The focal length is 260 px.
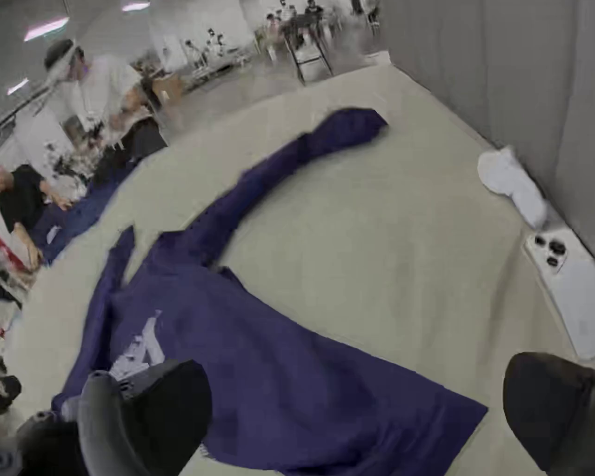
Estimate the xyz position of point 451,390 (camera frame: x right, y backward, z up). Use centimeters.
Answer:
(13.1, -18.6, -14.2)

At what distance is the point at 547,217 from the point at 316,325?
316mm

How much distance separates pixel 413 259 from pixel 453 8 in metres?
0.39

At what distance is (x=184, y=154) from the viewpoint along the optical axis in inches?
36.08

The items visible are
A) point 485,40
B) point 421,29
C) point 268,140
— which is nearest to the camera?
point 485,40

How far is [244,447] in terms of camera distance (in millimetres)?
208

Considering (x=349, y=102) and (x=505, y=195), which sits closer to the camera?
(x=505, y=195)

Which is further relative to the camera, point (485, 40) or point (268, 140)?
point (268, 140)

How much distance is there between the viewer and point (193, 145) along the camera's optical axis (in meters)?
0.94

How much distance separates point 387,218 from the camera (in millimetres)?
344

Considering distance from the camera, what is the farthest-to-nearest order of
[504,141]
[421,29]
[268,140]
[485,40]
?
[268,140], [421,29], [504,141], [485,40]

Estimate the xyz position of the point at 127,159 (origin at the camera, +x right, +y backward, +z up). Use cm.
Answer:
(-95.7, -125.5, 40.8)

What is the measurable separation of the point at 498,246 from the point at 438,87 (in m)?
0.38

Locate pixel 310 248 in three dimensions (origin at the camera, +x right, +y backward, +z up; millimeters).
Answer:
(17, -364, -14)

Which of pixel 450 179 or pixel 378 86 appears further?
pixel 378 86

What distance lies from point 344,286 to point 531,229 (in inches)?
9.70

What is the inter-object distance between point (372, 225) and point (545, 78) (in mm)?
287

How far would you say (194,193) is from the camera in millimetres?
628

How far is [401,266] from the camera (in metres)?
0.29

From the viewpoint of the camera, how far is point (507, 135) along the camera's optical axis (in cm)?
27.0

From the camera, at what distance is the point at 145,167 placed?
1071 millimetres

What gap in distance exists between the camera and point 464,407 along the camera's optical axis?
16.8cm

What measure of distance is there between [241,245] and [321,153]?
0.781 ft
